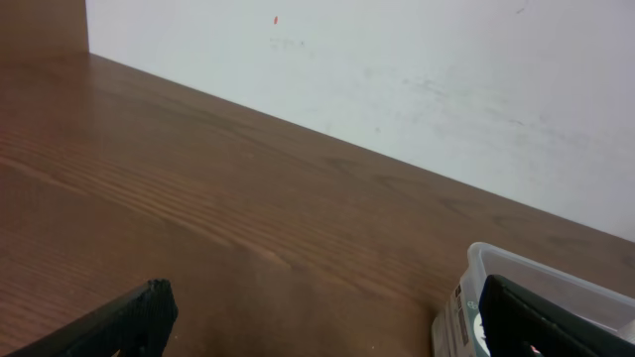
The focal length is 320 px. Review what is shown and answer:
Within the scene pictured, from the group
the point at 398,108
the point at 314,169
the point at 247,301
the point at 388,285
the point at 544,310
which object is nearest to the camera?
the point at 544,310

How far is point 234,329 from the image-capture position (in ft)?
0.837

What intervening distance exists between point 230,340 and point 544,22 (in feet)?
1.946

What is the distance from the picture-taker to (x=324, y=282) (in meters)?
0.323

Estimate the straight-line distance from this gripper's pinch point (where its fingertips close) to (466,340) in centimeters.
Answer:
18.8

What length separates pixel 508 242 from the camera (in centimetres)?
48.8

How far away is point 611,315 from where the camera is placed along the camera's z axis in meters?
0.285

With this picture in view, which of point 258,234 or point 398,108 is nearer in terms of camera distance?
point 258,234

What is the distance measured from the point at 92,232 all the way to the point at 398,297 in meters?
0.302

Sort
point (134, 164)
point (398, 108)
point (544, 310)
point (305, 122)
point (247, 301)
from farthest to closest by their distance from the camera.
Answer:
point (305, 122) > point (398, 108) > point (134, 164) > point (247, 301) > point (544, 310)

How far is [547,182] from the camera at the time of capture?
59.5cm

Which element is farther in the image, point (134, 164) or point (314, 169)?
point (314, 169)

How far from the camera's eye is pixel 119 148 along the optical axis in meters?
0.410

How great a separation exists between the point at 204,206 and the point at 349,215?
0.599ft

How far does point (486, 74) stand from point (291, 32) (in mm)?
336

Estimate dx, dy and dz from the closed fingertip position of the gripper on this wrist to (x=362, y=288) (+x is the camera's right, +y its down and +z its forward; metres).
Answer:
(0.045, 0.078, 0.236)

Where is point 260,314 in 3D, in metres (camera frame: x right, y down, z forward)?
(-0.051, 0.115, 0.272)

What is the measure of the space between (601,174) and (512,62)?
27.0cm

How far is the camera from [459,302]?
0.255 m

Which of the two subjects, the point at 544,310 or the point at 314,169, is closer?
the point at 544,310

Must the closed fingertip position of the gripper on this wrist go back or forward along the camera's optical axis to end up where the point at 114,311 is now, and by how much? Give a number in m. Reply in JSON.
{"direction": "back", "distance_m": 0.024}

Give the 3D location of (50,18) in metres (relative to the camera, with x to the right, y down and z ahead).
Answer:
(-0.464, -0.277, 0.548)

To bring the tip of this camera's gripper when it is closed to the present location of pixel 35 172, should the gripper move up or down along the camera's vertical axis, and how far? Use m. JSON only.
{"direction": "up", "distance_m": 0.042}

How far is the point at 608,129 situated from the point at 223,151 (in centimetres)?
62.9

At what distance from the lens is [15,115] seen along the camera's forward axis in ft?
1.332

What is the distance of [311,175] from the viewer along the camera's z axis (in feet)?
1.602

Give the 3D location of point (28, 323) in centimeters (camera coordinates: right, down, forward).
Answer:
(-19.9, 9.8, 21.7)
